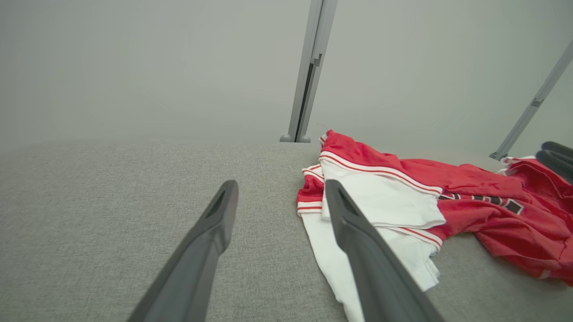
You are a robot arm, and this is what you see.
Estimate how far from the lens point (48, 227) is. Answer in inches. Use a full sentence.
Point (48, 227) lies at roughly 7.5 in from the camera.
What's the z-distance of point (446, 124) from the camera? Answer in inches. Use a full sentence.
The picture puts point (446, 124) at a depth of 34.5 in.
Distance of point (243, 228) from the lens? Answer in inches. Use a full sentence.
Point (243, 228) sits 8.7 in from the camera.
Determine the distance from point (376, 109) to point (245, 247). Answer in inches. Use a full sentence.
Taking depth into account, point (376, 109) and point (245, 247) are 29.1 in apart.
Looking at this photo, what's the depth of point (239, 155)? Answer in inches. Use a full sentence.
The estimated depth of point (239, 155) from the camera is 13.8 in.
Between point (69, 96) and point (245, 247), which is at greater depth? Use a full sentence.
Out of point (69, 96) and point (245, 247), the one further from the camera is point (69, 96).
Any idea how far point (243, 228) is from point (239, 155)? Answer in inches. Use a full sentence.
Measured point to point, point (243, 228) and point (239, 155) are 6.2 in apart.
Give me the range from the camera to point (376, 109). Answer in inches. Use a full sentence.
The picture puts point (376, 109) at a depth of 30.7 in.
